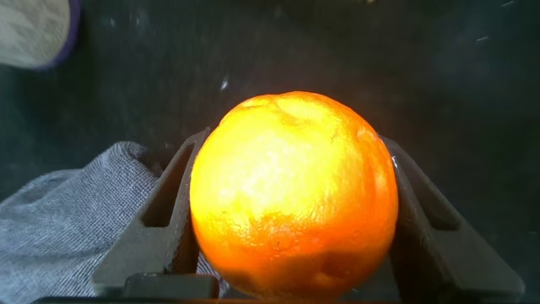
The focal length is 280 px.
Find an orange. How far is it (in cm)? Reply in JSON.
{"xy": [293, 192], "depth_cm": 6.8}
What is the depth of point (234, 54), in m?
0.15
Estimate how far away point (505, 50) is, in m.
0.12
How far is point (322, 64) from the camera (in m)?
0.14
